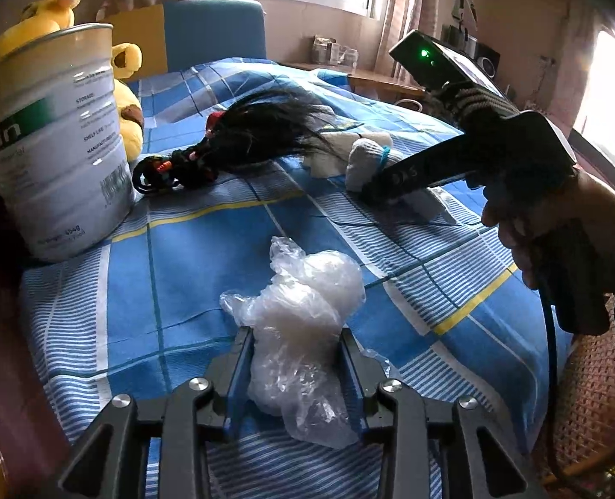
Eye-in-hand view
The depth at point <104, 309> is 0.118 m.
Measured from the camera, the closer of point <239, 238> and point <208, 325> is point <208, 325>.
Between point <377, 414> and point <257, 398>, the greater distance from the camera belongs to point <257, 398>.
Relative to the camera, point <292, 303> sits at a depth of 0.107 m.
Looking through the camera, point <308, 80> is about 0.498 m away.
Measured in 3D, the distance from point <308, 80> to point <208, 325> is 0.562 m.
